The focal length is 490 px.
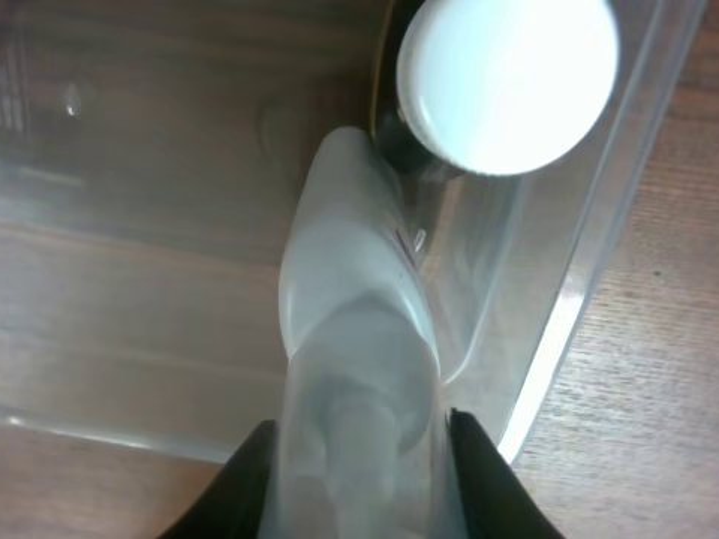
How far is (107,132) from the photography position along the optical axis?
186mm

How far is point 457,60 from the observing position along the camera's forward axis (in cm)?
6.9

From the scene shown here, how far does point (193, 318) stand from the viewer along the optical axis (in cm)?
21.7

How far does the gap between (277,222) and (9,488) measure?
22.5cm

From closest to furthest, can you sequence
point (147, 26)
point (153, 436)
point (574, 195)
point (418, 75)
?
point (418, 75) → point (147, 26) → point (574, 195) → point (153, 436)

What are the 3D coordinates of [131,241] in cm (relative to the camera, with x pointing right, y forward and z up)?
(-9.8, 20.4, 1.2)

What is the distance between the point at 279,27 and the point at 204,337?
0.442 ft

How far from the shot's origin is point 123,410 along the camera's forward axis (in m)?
0.238

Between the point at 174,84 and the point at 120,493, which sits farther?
the point at 120,493

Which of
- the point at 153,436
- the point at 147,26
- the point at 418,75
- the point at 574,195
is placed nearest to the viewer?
the point at 418,75

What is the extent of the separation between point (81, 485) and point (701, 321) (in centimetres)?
31.7

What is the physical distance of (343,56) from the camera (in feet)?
0.570

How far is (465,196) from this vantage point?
0.193 m

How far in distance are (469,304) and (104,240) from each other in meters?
0.160

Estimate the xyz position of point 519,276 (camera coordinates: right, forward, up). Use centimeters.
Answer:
(6.6, 20.5, -0.3)

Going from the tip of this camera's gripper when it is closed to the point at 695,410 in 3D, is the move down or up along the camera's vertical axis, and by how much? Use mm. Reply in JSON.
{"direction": "down", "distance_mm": 31}

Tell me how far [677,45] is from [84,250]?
0.797 ft

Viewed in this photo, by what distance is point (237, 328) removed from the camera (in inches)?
8.62

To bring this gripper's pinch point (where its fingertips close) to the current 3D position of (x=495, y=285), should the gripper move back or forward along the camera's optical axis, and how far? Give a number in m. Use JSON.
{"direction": "forward", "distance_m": 0.112}

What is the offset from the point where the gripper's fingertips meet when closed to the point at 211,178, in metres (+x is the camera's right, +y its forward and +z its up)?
(-0.055, 0.098, 0.071)

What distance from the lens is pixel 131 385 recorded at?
23.3cm

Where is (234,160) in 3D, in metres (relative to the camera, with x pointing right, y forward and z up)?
(-0.049, 0.190, 0.043)

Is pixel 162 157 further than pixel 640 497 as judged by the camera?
No

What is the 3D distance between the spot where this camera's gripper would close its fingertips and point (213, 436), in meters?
0.171

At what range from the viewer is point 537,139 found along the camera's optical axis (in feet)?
0.242

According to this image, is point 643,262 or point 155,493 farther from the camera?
point 155,493

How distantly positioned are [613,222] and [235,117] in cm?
15.3
